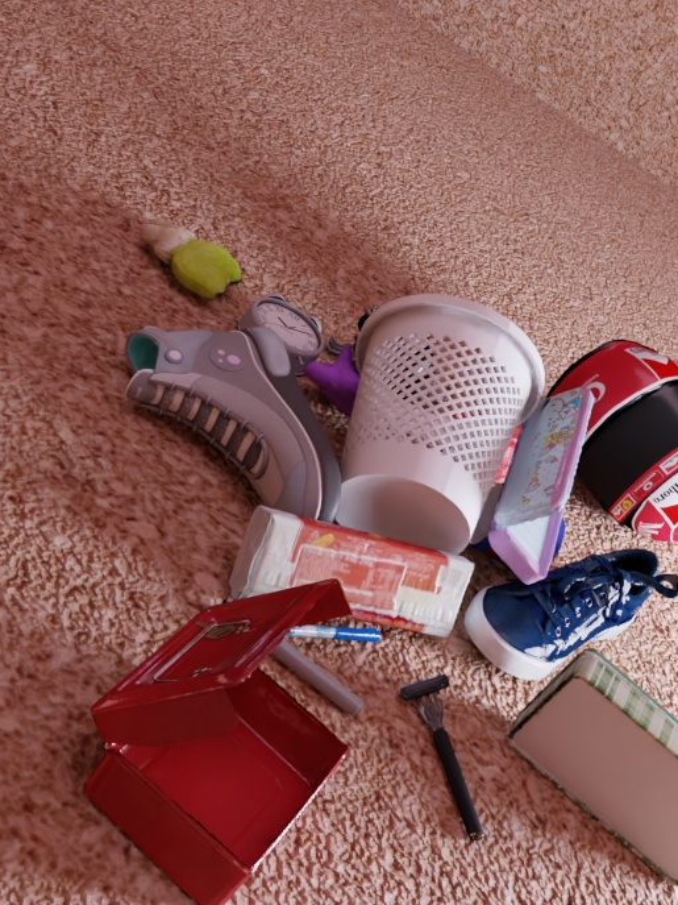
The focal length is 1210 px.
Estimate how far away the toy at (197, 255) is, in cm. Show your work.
Opposite edges: (141, 233), (240, 281)
Real span across the line of sight: about 12.0 cm
Span in the image = sqrt((240 - 141)^2 + (281 - 233)^2) = 110 px
Distance from the camera = focal length * real span / span in the image = 1210 * 12.0 / 110 = 132.0 cm
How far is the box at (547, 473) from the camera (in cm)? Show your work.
Opposite edges: (576, 388), (526, 584)
Real span across the line of sight: about 20.2 cm
Span in the image = sqrt((576 - 526)^2 + (584 - 388)^2) = 202 px
Distance from the camera = focal length * real span / span in the image = 1210 * 20.2 / 202 = 121.0 cm
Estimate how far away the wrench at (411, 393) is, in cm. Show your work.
Opposite edges: (355, 393), (473, 417)
Real span across the line of sight: about 13.3 cm
Span in the image = sqrt((473 - 355)^2 + (417 - 393)^2) = 120 px
Distance from the camera = focal length * real span / span in the image = 1210 * 13.3 / 120 = 134.1 cm
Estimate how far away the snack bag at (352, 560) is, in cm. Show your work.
Opposite edges: (239, 549), (461, 606)
Real span across the line of sight: about 19.9 cm
Span in the image = sqrt((461 - 239)^2 + (606 - 549)^2) = 229 px
Distance from the camera = focal length * real span / span in the image = 1210 * 19.9 / 229 = 105.1 cm
